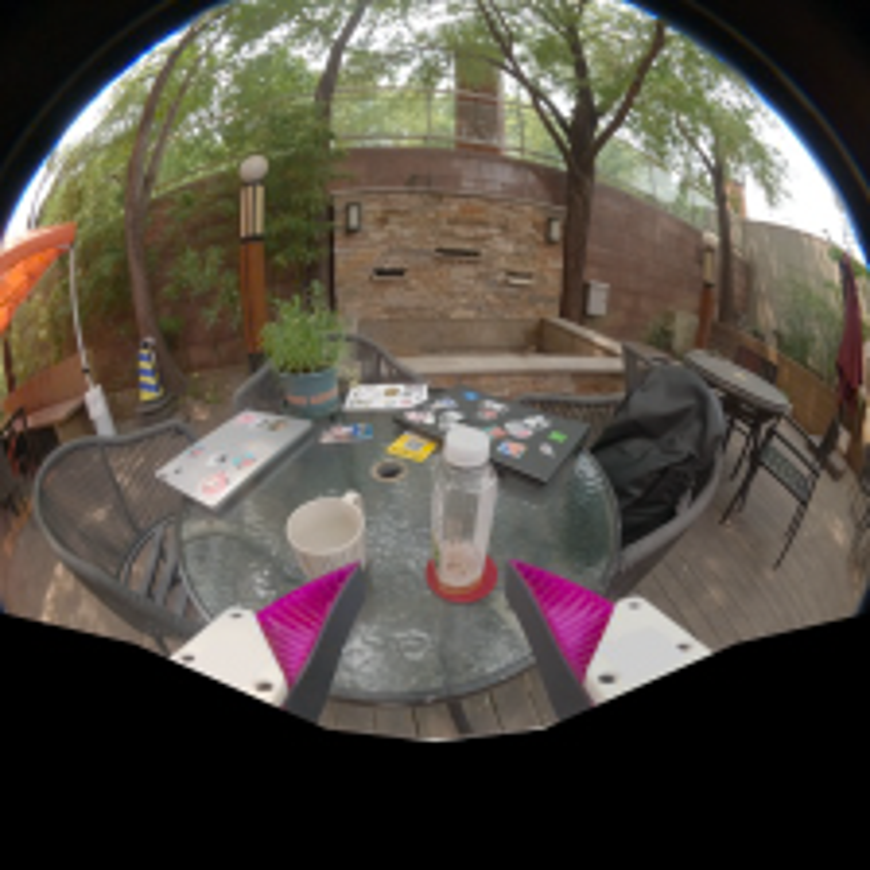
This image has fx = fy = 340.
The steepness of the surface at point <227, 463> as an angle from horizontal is 1°.
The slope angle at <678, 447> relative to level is 41°.
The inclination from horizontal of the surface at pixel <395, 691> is 0°.
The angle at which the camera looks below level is 29°.
